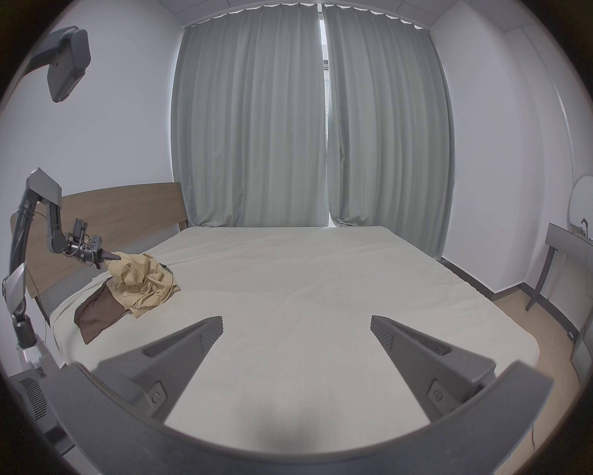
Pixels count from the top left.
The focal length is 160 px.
For pixel (393,222) versus pixel (369,118), closer to the camera is pixel (369,118).
The range from the camera to pixel (265,167) is 4ft.
The distance between the camera and pixel (183,268) comes out to 2ft.
Comparing pixel (245,132) with pixel (219,207), the nearer to the camera is pixel (245,132).
Pixel (258,225) lies at roughly 5ft from the camera.
